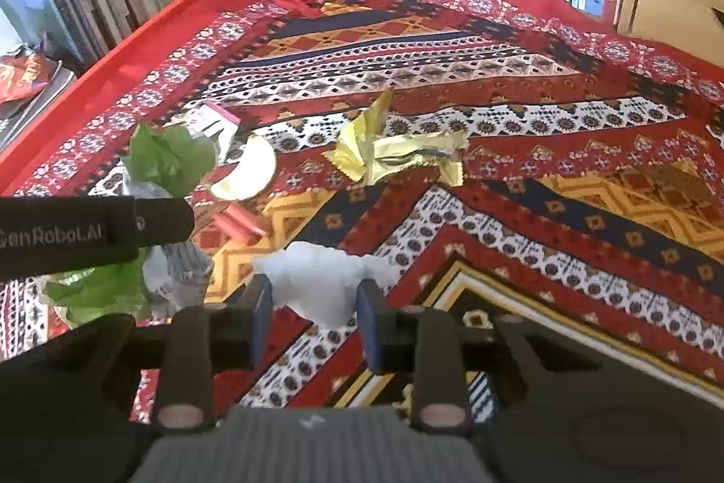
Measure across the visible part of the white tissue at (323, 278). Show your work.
Real size ≈ 2.6 cm
Opposite edges: (314, 324), (330, 247)
Size in pixels = √((330 − 314)² + (324 − 247)²) = 79 px
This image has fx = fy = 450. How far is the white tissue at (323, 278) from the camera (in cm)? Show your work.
Distance from the camera = focal length × real size / size in pixels = 450 × 2.6 / 79 = 14.8 cm
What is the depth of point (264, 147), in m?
0.355
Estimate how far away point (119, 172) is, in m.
0.409
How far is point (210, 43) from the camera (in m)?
0.479
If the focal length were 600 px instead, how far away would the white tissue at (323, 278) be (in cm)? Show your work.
Distance from the camera = focal length × real size / size in pixels = 600 × 2.6 / 79 = 19.7 cm
